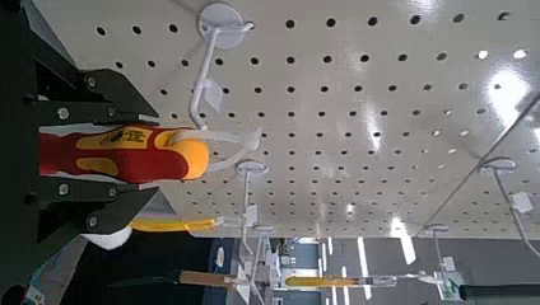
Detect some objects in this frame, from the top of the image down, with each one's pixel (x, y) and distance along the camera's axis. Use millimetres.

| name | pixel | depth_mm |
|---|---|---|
| white metal pegboard hook | [220, 24] | 198 |
| white pegboard | [369, 113] | 259 |
| white metal pegboard hook | [496, 167] | 309 |
| white metal pegboard hook | [247, 169] | 332 |
| yellow handled tool | [138, 224] | 294 |
| white metal pegboard hook | [433, 229] | 446 |

